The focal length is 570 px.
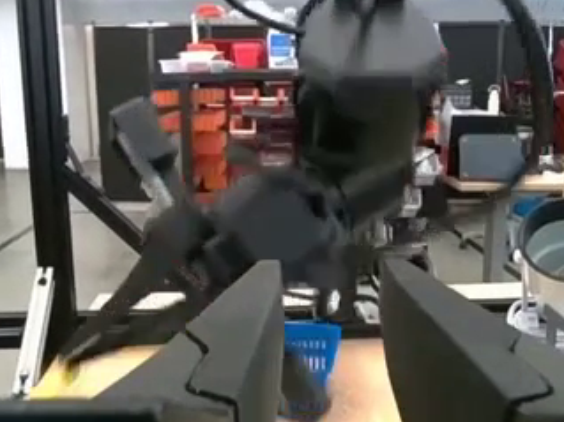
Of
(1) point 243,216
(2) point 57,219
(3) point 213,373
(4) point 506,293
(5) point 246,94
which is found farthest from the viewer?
(5) point 246,94

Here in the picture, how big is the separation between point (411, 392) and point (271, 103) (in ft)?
7.824

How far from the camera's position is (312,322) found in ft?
2.558

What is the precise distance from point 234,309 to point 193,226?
0.686 feet

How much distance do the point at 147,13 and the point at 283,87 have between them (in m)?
3.022

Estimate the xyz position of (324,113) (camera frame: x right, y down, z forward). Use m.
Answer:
(0.022, -0.050, 0.291)

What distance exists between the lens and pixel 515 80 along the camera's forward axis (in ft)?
15.126

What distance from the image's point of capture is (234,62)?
97.30 inches

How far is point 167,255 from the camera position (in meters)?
0.283

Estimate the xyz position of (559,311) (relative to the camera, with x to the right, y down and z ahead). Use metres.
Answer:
(0.236, 0.085, 0.493)

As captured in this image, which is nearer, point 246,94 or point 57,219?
point 57,219

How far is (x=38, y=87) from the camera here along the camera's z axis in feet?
2.157

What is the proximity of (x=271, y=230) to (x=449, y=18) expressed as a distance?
5.046 meters

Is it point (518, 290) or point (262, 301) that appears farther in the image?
point (518, 290)

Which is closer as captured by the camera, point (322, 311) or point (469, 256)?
point (322, 311)

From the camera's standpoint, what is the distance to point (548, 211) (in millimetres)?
679

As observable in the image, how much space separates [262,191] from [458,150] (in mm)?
2132

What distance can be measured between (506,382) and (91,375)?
0.667m

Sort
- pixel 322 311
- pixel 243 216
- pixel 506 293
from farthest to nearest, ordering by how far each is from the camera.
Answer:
pixel 506 293, pixel 322 311, pixel 243 216

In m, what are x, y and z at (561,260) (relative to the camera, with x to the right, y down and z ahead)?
(0.320, 0.056, 0.660)

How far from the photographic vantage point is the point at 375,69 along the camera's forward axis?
0.856 ft

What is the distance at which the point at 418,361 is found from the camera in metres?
0.085

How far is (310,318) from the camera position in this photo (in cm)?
80.5
